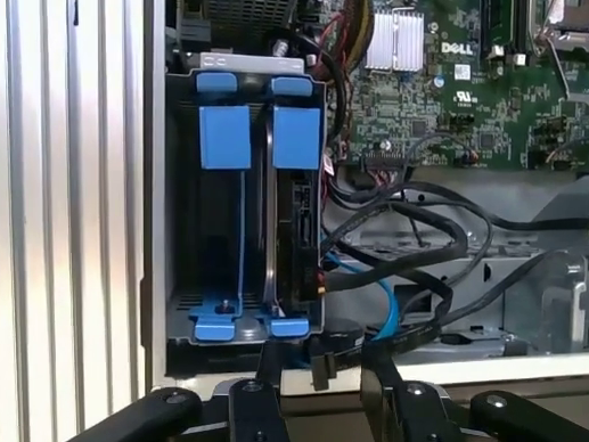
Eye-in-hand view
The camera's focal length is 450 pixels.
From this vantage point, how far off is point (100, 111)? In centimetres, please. Around 33.2 cm
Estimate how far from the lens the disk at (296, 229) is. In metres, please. Around 0.202 m
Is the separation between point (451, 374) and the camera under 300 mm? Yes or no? Yes
